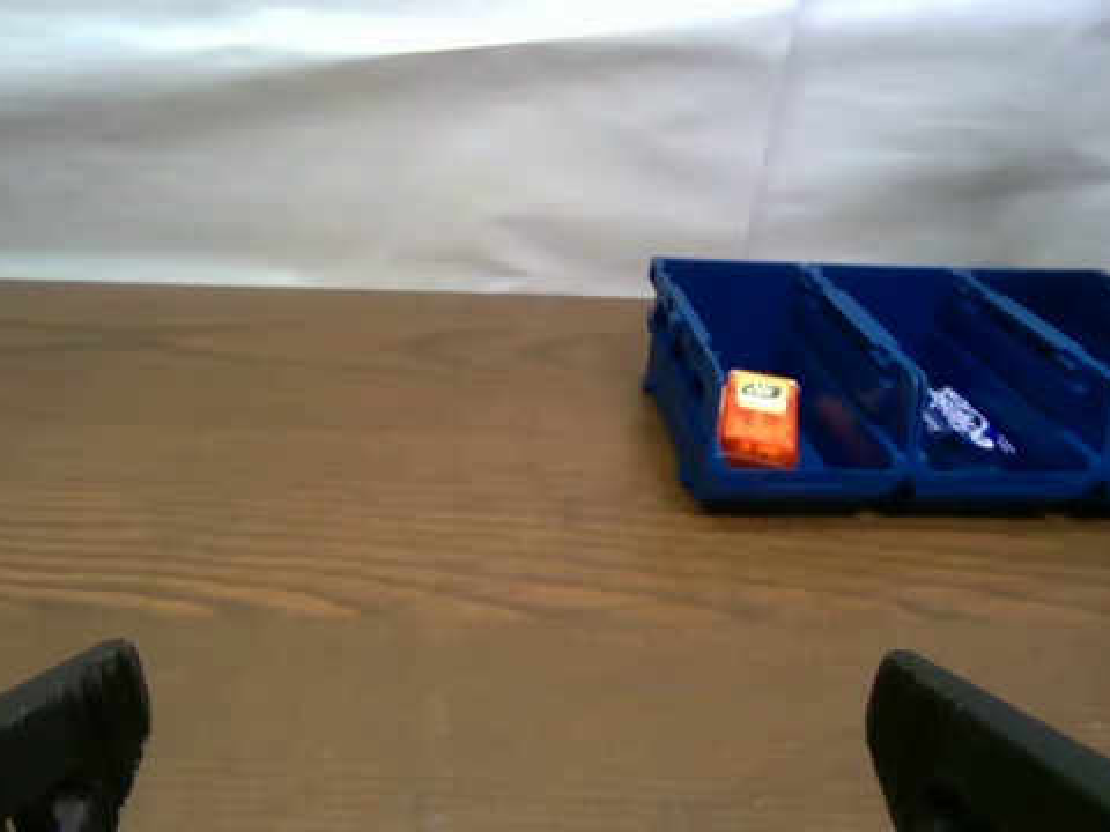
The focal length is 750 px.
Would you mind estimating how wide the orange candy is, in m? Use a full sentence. The orange candy measures 0.039 m across.
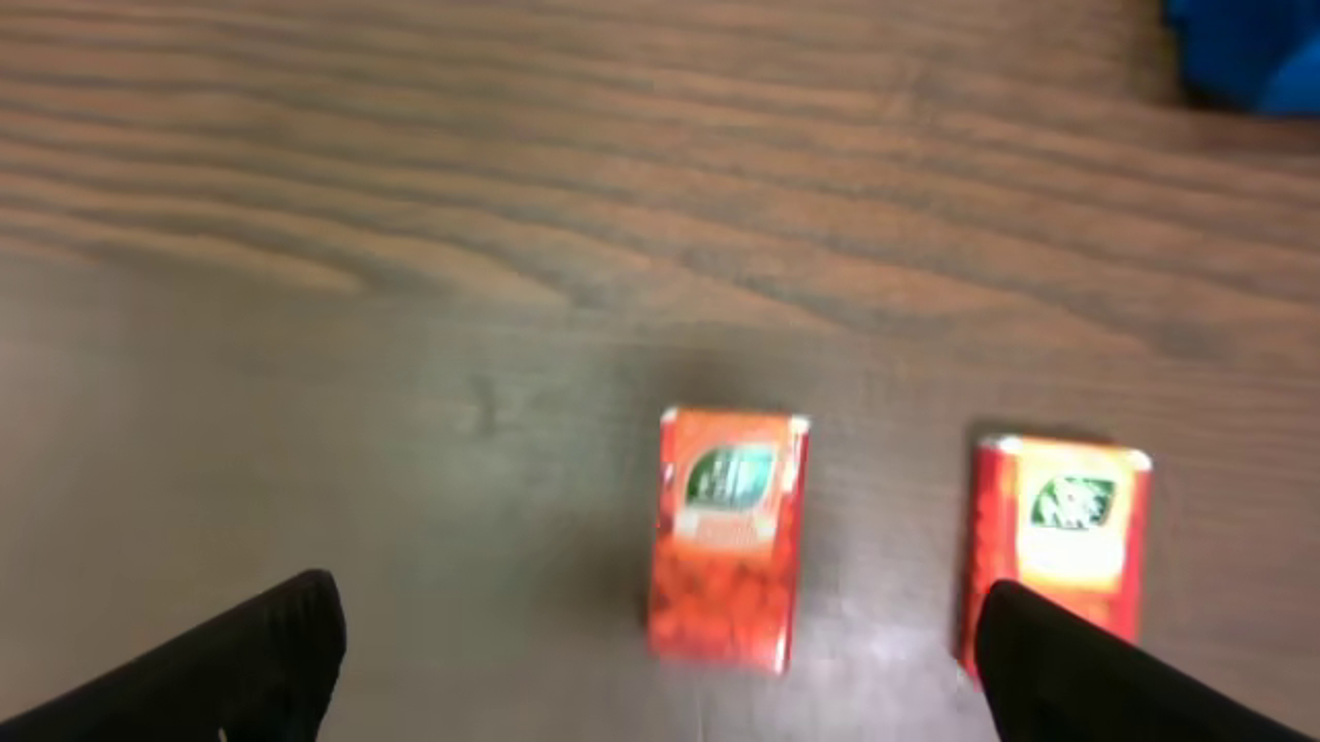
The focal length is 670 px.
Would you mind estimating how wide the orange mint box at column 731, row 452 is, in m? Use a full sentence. The orange mint box at column 731, row 452 measures 0.036 m across.
